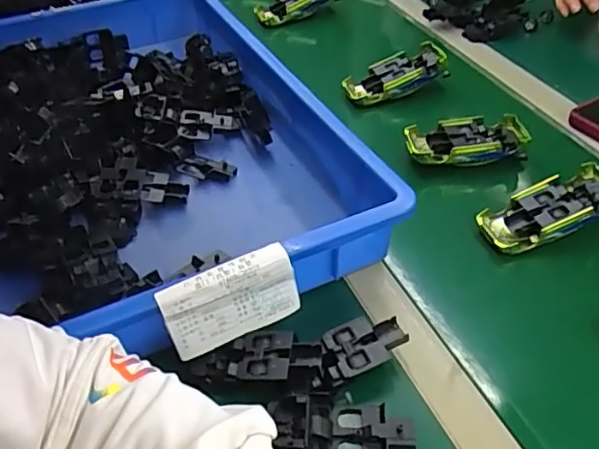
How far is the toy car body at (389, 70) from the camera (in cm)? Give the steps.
Edges: (347, 98), (446, 53)
Physical span ~ 14.1 cm
Span in pixels = sqrt((446 - 347)**2 + (98 - 53)**2) = 109 px
Focal length ~ 580 px
Distance from the camera = focal length * physical span / span in pixels = 580 * 14.1 / 109 = 75.0 cm
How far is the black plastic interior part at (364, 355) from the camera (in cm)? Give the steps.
Edges: (321, 373), (407, 334)
Physical span ~ 7.3 cm
Span in pixels = sqrt((407 - 321)**2 + (373 - 334)**2) = 94 px
Distance from the camera = focal length * physical span / span in pixels = 580 * 7.3 / 94 = 45.0 cm
